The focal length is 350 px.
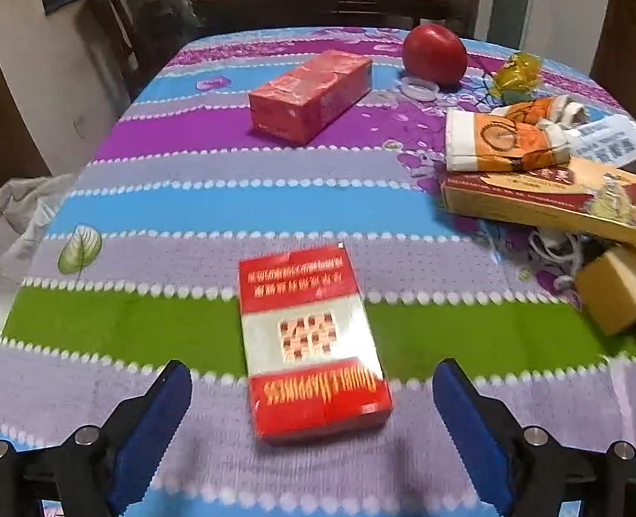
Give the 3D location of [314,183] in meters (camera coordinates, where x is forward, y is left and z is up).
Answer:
(0.243, 0.003, 0.053)

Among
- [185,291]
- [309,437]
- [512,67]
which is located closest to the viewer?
[309,437]

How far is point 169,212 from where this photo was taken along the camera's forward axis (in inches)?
9.09

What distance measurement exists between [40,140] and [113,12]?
750 mm

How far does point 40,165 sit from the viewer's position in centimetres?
97.1

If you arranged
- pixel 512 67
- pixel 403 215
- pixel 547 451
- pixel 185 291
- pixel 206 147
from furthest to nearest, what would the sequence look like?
pixel 512 67
pixel 206 147
pixel 403 215
pixel 185 291
pixel 547 451

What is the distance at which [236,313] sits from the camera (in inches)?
7.15

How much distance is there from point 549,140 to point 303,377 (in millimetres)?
200

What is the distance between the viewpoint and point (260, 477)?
0.425 ft

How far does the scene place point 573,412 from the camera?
0.14 metres

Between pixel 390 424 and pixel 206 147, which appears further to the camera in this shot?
pixel 206 147

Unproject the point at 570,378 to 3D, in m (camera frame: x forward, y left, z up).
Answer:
(0.149, -0.140, -0.065)

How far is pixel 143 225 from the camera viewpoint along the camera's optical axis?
22.3cm

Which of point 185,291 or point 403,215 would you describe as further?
point 403,215

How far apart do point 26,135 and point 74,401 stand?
1266mm

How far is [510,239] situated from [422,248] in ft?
0.22

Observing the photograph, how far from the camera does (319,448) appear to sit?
138 millimetres

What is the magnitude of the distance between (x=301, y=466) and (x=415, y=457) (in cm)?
5.1

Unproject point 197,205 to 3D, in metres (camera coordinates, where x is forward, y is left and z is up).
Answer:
(0.234, 0.084, 0.038)

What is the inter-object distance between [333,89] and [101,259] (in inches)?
8.88

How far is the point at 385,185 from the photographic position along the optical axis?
24.2cm

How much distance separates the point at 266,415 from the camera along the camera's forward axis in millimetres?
125
